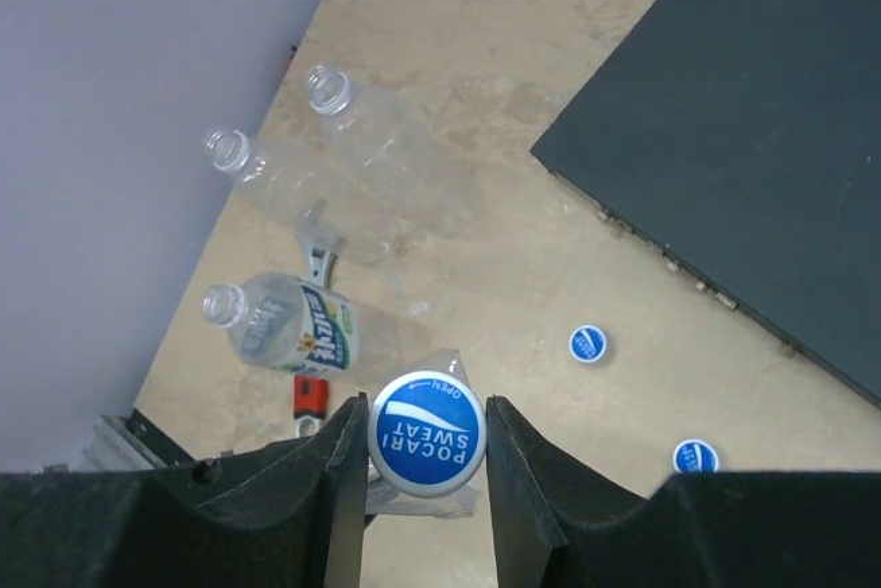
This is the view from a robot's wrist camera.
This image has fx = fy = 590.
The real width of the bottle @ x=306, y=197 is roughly 0.06 metres.
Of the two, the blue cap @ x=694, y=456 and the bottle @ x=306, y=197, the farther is the bottle.
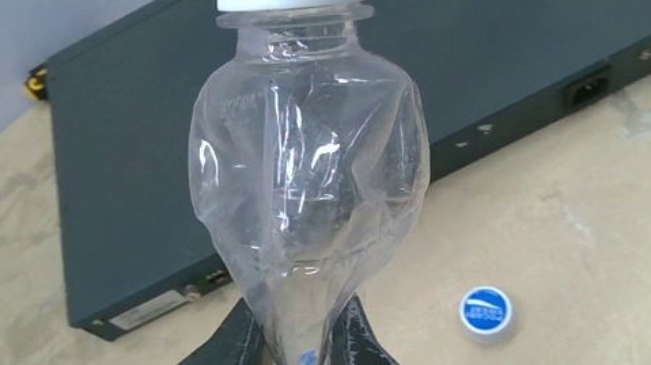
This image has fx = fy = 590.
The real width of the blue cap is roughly 0.03 metres.
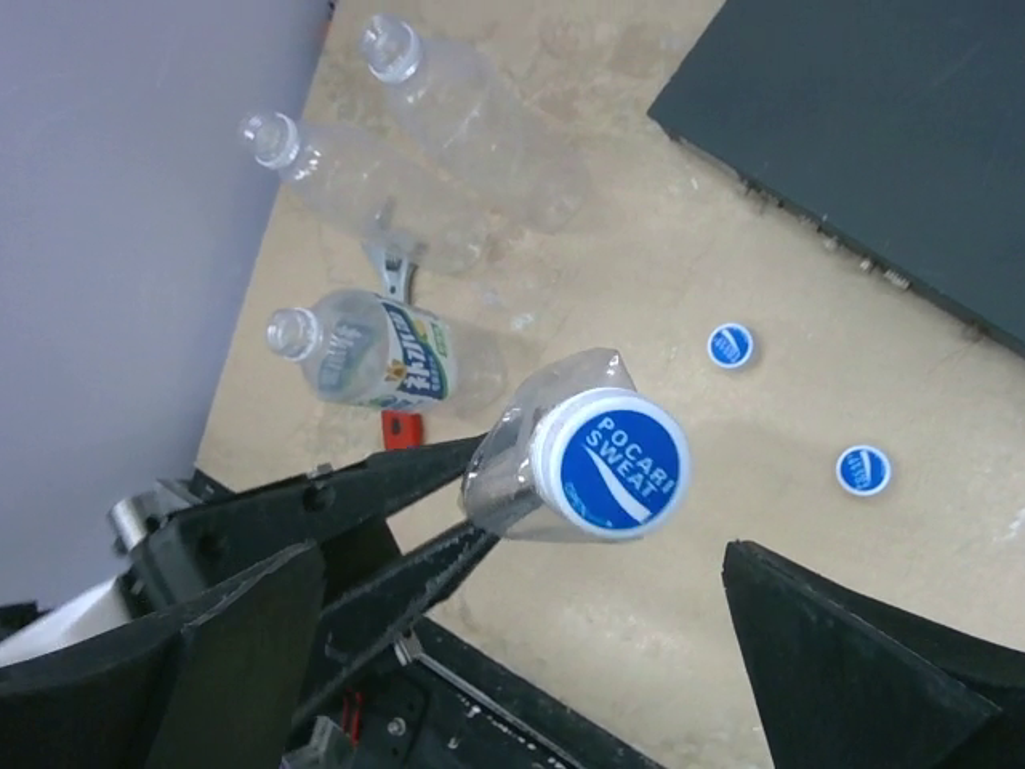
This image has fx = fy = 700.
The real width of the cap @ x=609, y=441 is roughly 0.03 metres.
